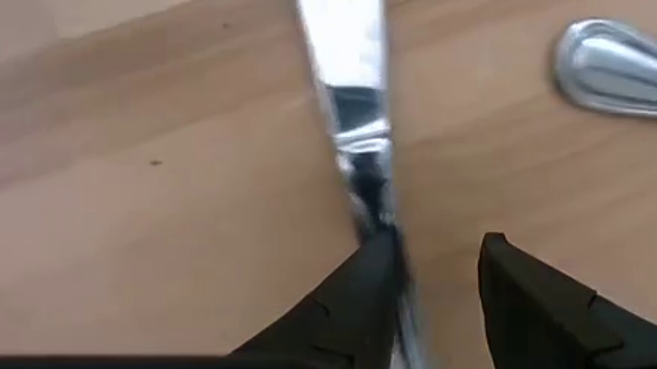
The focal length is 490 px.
end effector line-up move for the knife at (340,33) (mm; positive means right and down):
(-21, -47)
the knife at (340,33) approach depth from fingertips (mm):
17
